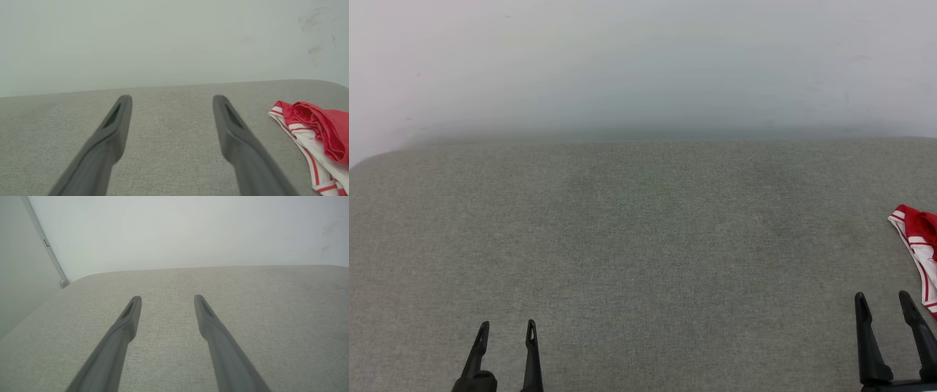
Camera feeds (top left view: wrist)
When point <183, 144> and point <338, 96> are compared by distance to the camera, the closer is point <183, 144>.
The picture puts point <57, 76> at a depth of 75.2 cm.
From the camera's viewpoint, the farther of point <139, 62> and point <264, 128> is point <139, 62>.
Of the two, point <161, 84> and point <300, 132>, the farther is point <161, 84>.
